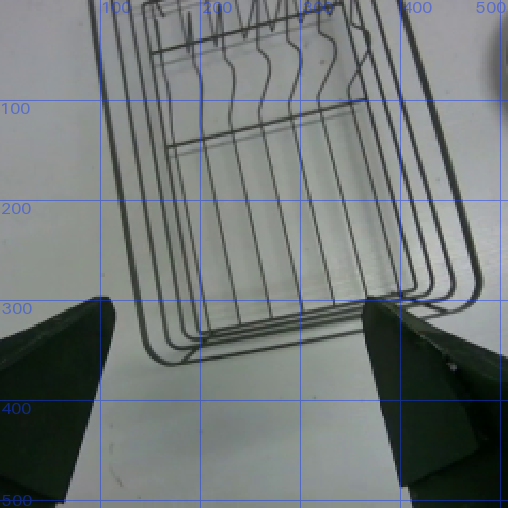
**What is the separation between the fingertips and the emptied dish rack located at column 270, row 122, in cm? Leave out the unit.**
31.8

